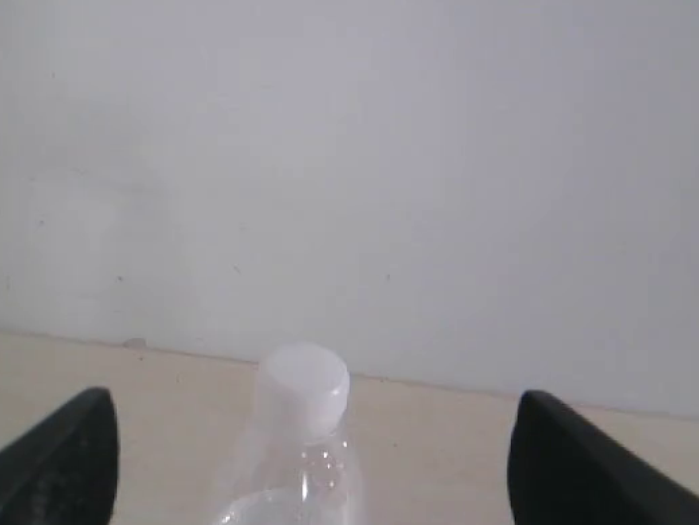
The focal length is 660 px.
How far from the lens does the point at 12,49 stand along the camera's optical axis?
0.47 metres

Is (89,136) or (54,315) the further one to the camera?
(54,315)

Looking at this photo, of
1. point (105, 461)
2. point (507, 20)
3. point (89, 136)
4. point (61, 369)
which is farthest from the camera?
point (61, 369)

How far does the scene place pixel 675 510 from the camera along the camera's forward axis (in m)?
0.08

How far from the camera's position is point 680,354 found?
22.31 inches

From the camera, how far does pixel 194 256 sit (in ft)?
1.78

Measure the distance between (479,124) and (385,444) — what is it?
0.25 metres

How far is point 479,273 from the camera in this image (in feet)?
1.77

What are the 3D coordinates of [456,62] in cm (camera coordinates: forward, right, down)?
(46.7, 7.4, -13.9)

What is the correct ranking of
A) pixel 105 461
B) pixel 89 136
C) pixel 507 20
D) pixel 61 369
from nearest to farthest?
pixel 105 461, pixel 507 20, pixel 89 136, pixel 61 369

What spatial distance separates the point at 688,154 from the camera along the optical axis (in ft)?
1.60

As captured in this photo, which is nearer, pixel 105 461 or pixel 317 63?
pixel 105 461

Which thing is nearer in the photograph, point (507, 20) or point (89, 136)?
point (507, 20)

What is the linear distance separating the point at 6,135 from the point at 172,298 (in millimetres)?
180

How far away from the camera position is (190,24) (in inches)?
18.17

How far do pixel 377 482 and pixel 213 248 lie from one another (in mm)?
223

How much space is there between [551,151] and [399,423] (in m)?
0.25

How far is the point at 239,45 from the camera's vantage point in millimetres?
467

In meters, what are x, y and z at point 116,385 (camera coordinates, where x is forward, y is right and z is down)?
(0.541, -0.192, 0.101)

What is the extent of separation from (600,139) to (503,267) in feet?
0.39

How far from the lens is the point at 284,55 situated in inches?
18.47

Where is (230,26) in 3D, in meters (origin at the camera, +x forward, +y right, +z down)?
(0.461, -0.083, -0.165)

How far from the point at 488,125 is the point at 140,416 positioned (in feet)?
1.12
